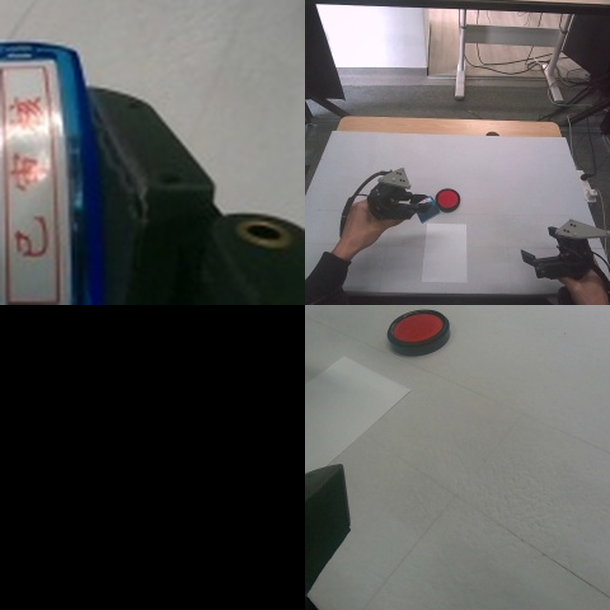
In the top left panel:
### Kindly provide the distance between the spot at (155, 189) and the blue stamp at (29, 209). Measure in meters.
0.016 m

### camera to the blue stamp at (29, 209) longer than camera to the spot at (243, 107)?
no

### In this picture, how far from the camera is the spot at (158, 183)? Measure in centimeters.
8.0 cm

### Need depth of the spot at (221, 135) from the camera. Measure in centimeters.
28.9 cm

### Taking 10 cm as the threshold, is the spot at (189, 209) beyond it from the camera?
no

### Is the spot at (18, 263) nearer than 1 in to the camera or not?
no

